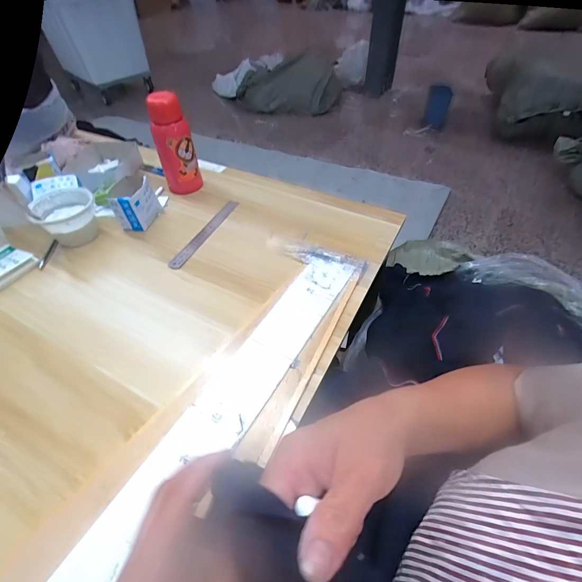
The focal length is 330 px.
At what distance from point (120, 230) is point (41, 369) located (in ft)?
1.05

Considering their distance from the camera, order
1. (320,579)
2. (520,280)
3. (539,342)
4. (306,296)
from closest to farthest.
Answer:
1. (320,579)
2. (306,296)
3. (539,342)
4. (520,280)

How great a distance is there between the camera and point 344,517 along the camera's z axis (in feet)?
0.53

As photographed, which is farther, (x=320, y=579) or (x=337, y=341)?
(x=337, y=341)

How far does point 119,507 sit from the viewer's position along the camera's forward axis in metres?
0.35

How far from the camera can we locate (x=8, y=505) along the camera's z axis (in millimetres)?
354

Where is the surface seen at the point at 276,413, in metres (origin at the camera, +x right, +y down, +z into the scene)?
(-0.018, 0.154, 0.418)

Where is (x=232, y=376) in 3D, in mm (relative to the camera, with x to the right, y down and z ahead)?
(-80, 118, 454)

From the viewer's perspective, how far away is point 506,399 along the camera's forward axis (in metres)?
0.31

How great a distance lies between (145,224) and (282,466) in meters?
0.62

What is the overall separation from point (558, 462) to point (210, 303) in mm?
462

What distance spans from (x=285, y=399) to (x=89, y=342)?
30.9cm

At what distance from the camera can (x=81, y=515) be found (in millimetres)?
348

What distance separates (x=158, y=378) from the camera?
45.9 cm

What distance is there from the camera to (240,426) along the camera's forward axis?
403 mm

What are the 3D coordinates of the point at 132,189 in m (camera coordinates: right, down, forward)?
(-0.334, -0.215, 0.699)

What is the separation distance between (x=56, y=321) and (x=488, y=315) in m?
0.82

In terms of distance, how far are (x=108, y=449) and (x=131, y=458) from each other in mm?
33

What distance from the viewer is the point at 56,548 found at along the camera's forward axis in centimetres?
32.7

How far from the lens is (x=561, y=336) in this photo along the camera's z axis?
679mm

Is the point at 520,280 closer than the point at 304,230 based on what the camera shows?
No

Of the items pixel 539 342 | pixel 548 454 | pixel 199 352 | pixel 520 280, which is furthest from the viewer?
pixel 520 280

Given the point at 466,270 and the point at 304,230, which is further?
the point at 466,270
